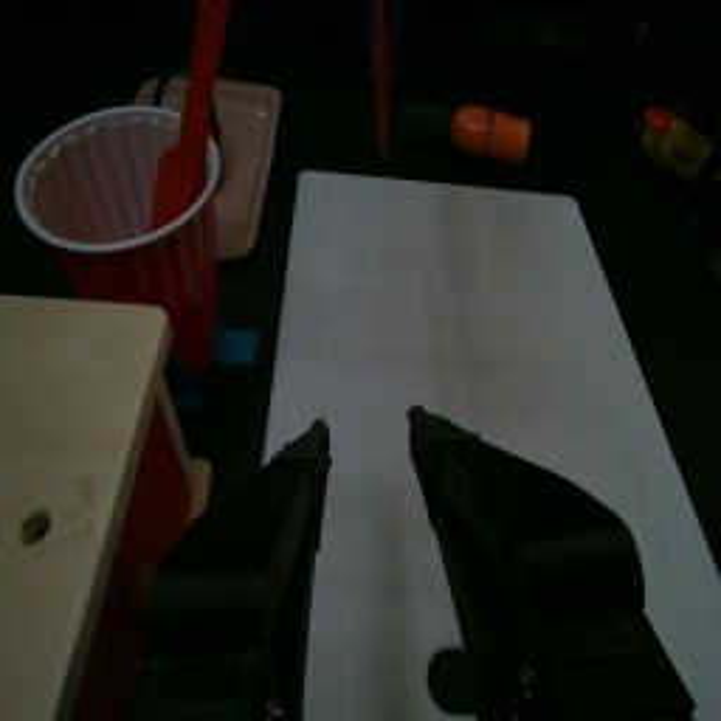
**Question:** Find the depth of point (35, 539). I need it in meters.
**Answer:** approx. 0.145 meters

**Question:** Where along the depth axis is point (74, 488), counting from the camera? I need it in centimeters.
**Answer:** approx. 14.9 centimeters

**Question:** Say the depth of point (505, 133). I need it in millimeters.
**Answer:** approx. 431 millimeters

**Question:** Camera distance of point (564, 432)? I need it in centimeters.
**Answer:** approx. 30.3 centimeters

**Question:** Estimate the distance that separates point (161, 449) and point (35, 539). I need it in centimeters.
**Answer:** approx. 6.1 centimeters

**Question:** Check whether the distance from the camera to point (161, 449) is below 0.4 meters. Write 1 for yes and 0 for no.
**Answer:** 1

